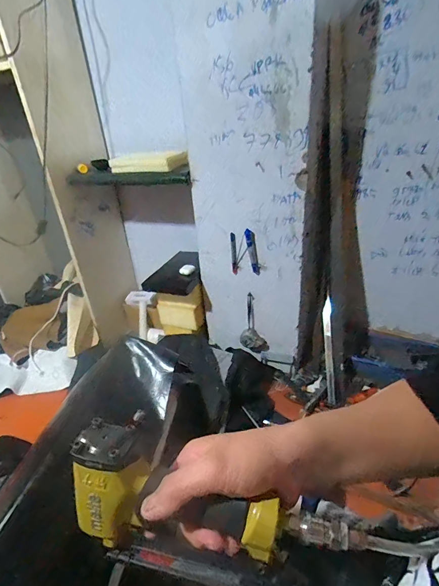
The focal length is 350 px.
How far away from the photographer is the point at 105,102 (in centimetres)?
124.2

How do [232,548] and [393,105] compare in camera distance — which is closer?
[232,548]

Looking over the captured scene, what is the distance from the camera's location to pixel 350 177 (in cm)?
106.0

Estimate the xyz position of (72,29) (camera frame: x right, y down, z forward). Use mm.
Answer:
(-465, -824, 1145)

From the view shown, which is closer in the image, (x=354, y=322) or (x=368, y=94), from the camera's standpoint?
(x=368, y=94)

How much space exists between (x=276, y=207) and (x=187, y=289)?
1.238 ft

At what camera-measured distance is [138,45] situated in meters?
1.06

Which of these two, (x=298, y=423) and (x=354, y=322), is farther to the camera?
(x=354, y=322)

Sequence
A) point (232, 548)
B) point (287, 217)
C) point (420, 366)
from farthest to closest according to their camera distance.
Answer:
point (420, 366) → point (287, 217) → point (232, 548)

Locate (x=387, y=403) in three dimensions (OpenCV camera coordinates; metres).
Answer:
(0.159, 0.105, 0.333)

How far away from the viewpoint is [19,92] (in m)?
1.02

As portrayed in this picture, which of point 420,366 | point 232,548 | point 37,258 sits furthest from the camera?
point 37,258

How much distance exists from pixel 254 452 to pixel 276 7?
34.14 inches

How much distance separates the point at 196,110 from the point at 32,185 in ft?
3.19

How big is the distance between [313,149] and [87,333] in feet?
3.22

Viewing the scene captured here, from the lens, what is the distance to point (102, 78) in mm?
1203

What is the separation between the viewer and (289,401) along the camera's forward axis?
3.563 feet

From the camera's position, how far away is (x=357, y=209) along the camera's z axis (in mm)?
1108

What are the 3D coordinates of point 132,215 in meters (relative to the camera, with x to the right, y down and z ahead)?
(-0.340, -0.299, 1.378)

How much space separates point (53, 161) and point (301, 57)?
2.573ft

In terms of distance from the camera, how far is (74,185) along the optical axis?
1191 mm

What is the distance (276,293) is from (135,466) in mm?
863

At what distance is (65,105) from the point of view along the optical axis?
1137 mm
